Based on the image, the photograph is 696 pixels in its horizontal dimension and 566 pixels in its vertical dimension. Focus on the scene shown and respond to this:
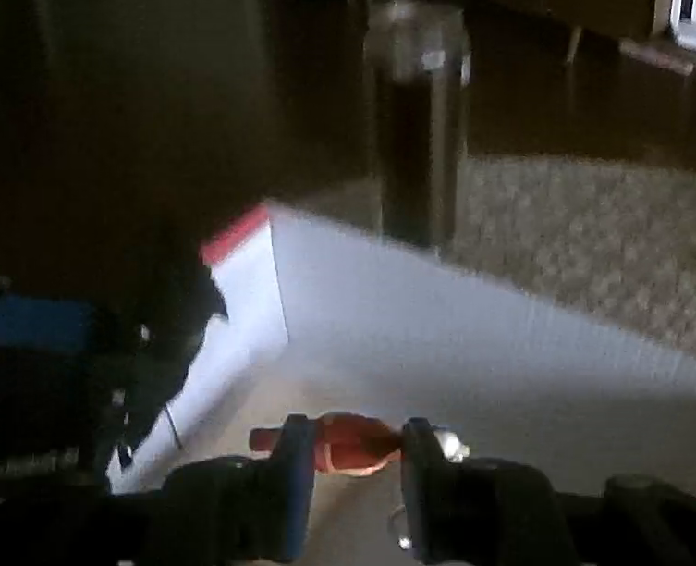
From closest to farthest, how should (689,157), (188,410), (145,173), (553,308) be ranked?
(553,308) → (188,410) → (689,157) → (145,173)

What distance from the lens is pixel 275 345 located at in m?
0.413

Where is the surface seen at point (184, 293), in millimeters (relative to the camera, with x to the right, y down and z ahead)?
(-54, 4, 223)

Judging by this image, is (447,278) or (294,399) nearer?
(447,278)

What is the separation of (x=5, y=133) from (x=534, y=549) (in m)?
2.216

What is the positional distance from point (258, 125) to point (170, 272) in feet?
5.277

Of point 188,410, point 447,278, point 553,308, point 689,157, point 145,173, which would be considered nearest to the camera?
point 553,308

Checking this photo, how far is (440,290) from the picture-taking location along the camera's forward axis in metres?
0.322

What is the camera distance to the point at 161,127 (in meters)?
1.833

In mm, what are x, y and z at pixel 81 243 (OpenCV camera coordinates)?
(-590, -85, 1451)

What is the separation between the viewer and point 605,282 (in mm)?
454

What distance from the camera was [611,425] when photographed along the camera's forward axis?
0.299m

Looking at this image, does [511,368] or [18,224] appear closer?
[511,368]

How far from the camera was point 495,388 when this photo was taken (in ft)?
1.096

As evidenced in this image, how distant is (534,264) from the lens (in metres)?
0.474

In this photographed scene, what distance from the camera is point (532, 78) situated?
1801 millimetres

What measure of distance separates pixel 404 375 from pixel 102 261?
116.2cm

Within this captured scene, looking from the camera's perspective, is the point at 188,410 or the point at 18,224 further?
the point at 18,224

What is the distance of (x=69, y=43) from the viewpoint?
2.507 metres

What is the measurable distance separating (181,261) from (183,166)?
58.70 inches

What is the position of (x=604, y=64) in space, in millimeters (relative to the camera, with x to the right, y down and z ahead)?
(747, -638, 1851)

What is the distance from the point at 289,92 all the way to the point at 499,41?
66.8 centimetres

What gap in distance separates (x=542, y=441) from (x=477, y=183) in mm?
275
